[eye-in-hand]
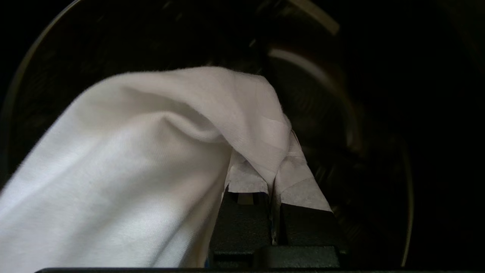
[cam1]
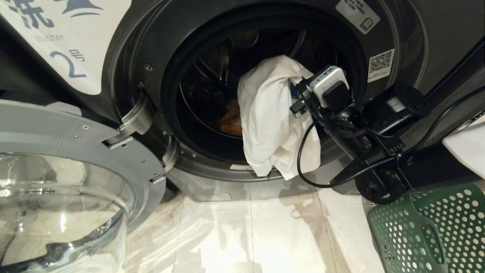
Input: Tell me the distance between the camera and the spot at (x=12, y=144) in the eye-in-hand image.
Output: Roughly 25.9 cm from the viewpoint.
